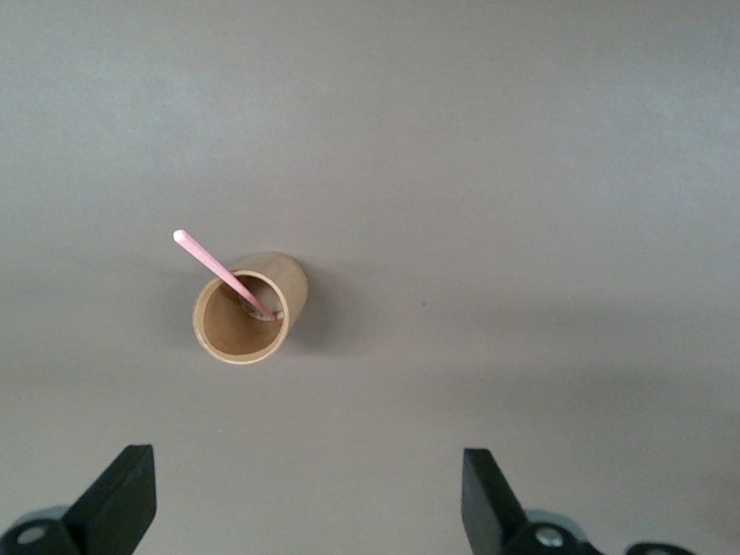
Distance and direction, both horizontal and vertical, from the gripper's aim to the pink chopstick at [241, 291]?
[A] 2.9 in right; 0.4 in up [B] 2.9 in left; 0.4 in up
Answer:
[B]
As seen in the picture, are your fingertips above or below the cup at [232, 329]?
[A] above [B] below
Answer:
[B]
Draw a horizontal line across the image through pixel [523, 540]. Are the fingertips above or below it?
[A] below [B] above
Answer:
[B]
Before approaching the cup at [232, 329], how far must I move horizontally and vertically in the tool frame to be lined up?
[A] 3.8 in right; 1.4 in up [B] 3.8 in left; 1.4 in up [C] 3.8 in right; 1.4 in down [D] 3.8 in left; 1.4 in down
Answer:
[D]
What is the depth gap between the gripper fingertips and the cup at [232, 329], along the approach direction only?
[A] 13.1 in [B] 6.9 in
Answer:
[A]
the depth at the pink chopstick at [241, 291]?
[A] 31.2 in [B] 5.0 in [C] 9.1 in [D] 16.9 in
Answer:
[D]
